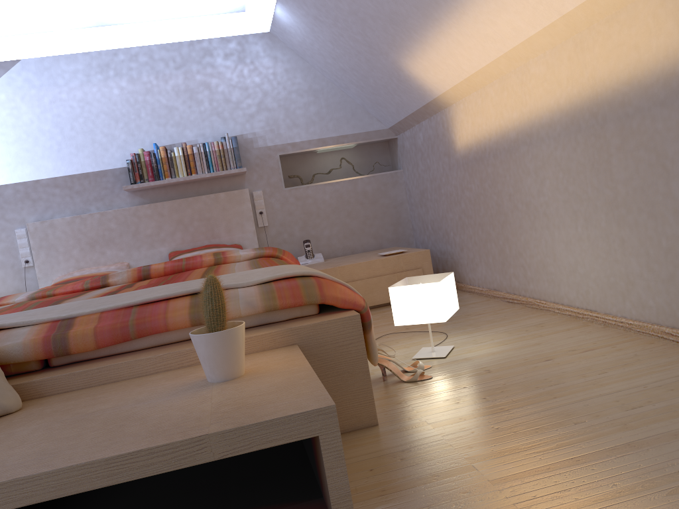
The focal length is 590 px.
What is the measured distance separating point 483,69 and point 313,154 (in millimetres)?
2227

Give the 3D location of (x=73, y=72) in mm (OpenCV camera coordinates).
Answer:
(-2016, -1378, 4452)

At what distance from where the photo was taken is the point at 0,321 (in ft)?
6.29

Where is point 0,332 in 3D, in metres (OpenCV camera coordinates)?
(-1.05, 0.24, 1.82)

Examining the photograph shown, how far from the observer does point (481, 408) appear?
6.03 feet

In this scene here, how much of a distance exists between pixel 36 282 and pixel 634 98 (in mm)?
4160

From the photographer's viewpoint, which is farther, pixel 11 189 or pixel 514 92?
pixel 11 189

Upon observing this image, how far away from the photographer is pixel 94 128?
450cm

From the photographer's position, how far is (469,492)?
1336 mm

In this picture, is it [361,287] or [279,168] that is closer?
[361,287]

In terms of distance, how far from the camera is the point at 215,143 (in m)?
4.48

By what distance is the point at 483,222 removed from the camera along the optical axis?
3.61 meters

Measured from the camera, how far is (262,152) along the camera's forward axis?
4.74 meters

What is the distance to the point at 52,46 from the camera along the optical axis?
4419 millimetres

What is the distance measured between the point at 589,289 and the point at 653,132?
32.0 inches

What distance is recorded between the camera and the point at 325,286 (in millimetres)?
1923

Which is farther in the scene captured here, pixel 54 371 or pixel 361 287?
pixel 361 287

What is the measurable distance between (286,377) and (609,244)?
1.66 metres

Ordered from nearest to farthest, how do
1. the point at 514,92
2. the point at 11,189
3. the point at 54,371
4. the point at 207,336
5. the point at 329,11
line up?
the point at 207,336 < the point at 54,371 < the point at 514,92 < the point at 329,11 < the point at 11,189

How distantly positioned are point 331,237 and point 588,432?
3461 mm

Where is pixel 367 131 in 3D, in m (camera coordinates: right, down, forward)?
(0.23, -1.03, 4.90)

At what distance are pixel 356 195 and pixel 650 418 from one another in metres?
3.54

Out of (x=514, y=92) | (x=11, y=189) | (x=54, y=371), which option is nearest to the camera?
(x=54, y=371)
